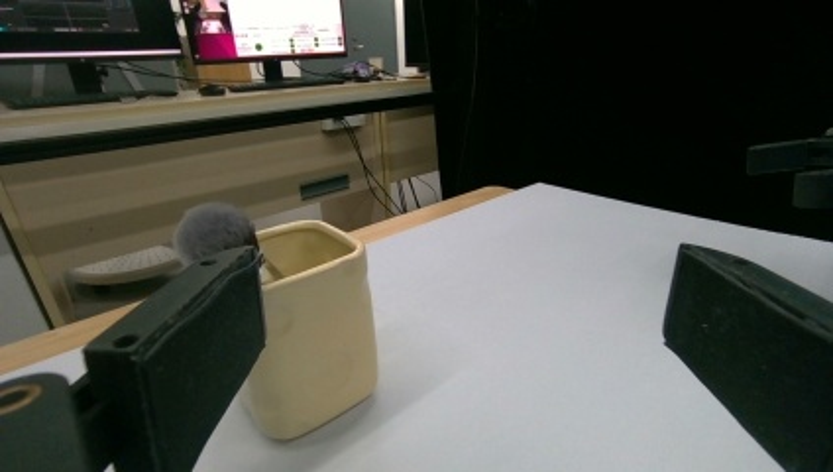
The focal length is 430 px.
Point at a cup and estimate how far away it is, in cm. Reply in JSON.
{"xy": [313, 327], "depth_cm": 23.9}
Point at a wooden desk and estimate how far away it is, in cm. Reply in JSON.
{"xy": [199, 148], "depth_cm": 132.6}
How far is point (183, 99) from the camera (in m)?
1.340
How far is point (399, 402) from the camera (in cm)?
28.7
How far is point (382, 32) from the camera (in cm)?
322.8
